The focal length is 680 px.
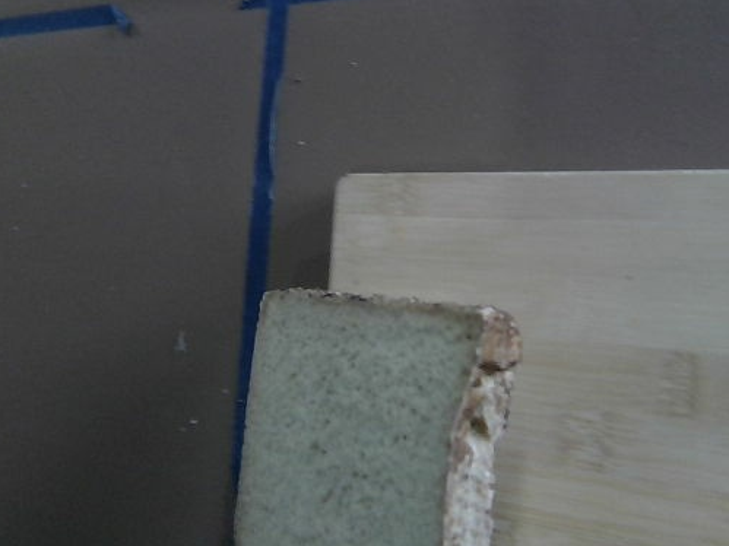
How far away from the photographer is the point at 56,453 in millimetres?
313

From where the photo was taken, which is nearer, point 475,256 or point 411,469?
point 411,469

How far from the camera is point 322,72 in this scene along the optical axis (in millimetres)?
273

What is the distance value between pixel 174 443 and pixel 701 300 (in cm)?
21.1

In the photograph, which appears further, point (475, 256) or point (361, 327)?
point (475, 256)

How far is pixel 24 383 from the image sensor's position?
0.33 m

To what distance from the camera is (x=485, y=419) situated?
0.16 meters

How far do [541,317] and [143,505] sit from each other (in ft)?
0.62

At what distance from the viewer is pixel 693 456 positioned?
0.20 metres

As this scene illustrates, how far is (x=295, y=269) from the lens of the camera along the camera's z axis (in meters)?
0.27

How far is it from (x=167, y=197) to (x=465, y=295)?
0.480 ft

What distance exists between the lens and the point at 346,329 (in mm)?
169

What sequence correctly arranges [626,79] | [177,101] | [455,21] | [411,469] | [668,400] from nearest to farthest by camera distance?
1. [411,469]
2. [668,400]
3. [626,79]
4. [455,21]
5. [177,101]

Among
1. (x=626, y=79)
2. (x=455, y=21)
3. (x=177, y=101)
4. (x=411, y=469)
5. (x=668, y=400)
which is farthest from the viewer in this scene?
(x=177, y=101)

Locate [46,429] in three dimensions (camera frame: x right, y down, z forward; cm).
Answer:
(-14.6, 7.2, 31.7)

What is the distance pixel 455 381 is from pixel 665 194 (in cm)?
10.3

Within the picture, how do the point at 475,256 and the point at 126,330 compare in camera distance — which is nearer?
the point at 475,256

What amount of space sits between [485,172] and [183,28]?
0.527ft

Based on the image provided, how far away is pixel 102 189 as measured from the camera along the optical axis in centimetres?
31.4

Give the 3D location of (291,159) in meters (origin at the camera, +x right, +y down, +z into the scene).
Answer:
(-0.030, -0.046, 0.275)

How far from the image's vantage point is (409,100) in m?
0.26

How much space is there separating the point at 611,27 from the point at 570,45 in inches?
0.58

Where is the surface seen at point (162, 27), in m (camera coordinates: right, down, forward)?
(-0.092, -0.112, 0.307)
